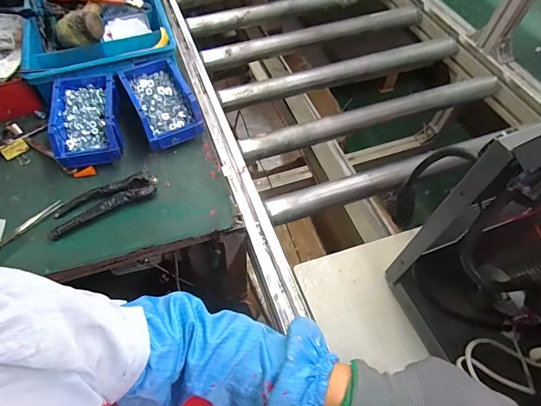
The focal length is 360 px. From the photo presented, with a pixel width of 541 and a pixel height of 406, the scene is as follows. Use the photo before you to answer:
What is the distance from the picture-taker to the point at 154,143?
601 millimetres

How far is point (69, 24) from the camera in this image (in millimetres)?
659

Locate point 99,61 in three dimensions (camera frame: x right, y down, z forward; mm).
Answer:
(-319, -263, 637)

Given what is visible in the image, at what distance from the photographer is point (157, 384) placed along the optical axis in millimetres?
307

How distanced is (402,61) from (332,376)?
802 mm

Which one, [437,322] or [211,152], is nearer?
[437,322]

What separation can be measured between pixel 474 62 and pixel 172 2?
82.9 cm

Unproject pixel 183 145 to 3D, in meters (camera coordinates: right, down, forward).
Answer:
(-0.158, -0.104, 0.630)

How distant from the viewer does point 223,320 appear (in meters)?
0.380

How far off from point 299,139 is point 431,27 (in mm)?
591

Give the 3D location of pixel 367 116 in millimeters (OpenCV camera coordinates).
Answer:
(200, -180, 760)

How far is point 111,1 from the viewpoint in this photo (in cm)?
75.3

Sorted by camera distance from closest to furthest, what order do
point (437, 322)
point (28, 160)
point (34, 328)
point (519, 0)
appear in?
point (34, 328), point (437, 322), point (28, 160), point (519, 0)

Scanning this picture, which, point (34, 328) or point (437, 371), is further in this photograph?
point (437, 371)

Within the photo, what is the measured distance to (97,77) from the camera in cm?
63.6

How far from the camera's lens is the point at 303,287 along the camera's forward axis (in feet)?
1.708

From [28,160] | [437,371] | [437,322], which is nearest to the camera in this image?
[437,371]

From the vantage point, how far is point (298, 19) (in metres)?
1.064

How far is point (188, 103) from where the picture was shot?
24.95 inches

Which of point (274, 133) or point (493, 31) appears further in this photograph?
point (493, 31)

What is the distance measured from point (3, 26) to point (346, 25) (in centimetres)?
79.0

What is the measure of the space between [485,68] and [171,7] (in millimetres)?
846

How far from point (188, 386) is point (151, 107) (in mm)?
472
